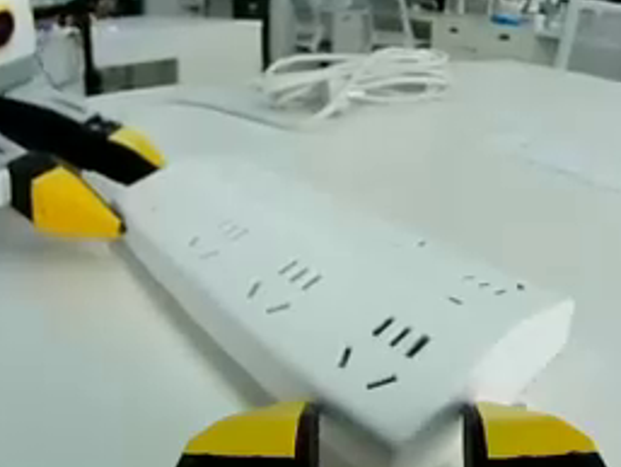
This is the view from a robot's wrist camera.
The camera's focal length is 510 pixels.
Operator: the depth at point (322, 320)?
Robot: ~15.2 centimetres
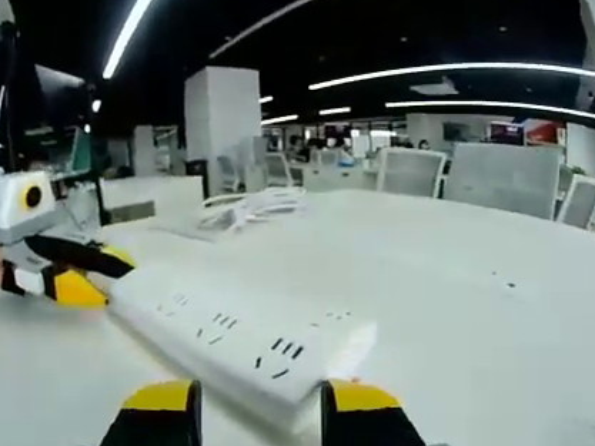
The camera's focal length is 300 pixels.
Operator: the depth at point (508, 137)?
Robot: ~376.8 centimetres
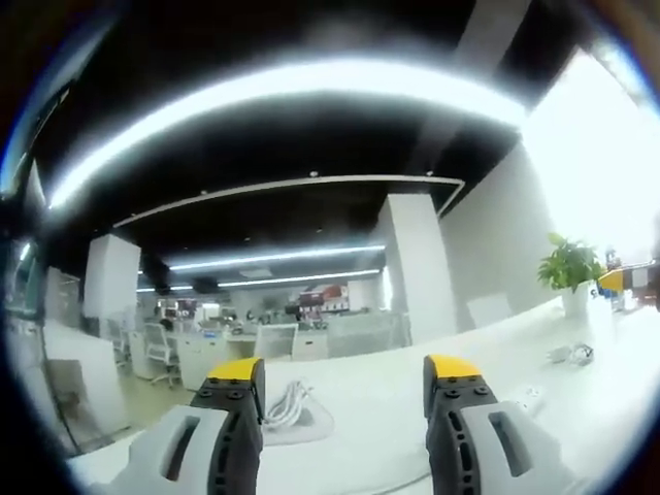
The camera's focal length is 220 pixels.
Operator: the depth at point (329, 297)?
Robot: ~490.3 centimetres
